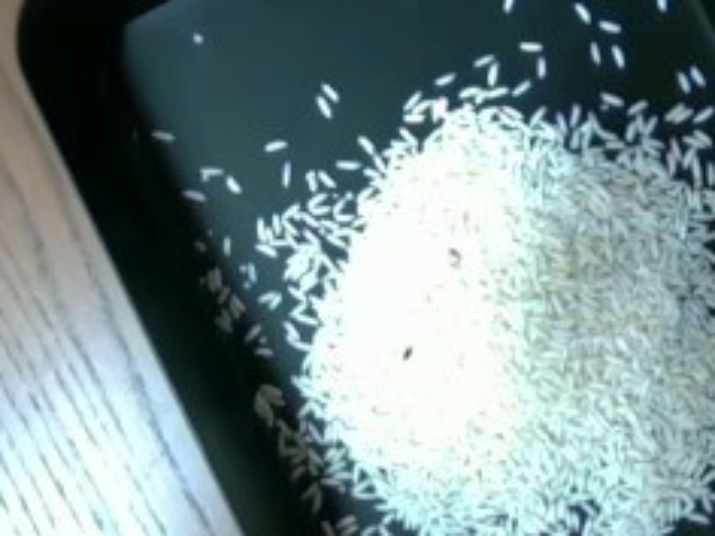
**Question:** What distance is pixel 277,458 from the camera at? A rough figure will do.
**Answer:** Approximately 288 millimeters

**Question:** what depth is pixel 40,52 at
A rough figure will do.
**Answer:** Approximately 264 millimeters

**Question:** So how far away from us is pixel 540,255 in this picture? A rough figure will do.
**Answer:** Approximately 283 millimeters

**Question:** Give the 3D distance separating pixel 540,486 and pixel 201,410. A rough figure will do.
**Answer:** Approximately 99 millimeters

